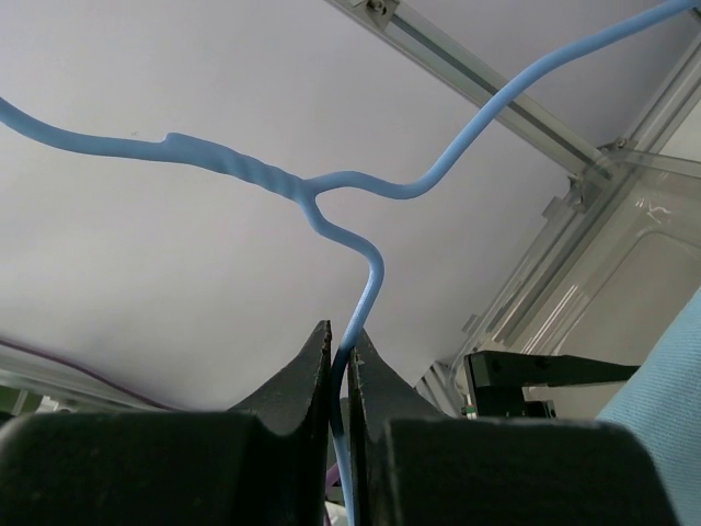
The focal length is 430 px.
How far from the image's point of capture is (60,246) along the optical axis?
0.620 m

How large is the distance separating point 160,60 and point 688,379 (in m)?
0.602

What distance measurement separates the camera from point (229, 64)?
0.545m

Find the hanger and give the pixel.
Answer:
(362,181)

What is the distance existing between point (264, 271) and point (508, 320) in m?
0.404

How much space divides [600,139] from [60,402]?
3.271 feet

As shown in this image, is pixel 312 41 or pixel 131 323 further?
pixel 131 323

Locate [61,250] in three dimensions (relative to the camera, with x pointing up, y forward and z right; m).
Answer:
(0.024, 0.622, -0.423)

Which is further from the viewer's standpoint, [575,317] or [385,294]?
[385,294]

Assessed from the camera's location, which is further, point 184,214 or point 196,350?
point 196,350

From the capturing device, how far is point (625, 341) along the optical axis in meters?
0.544

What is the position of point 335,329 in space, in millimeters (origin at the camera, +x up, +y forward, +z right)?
(-19, 131, -4)

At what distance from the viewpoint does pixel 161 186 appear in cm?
60.3

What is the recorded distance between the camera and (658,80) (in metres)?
0.676

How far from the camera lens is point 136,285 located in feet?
2.184

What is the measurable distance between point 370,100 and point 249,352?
464 mm

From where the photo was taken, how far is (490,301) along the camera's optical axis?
782 mm

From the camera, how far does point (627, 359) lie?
1.755ft
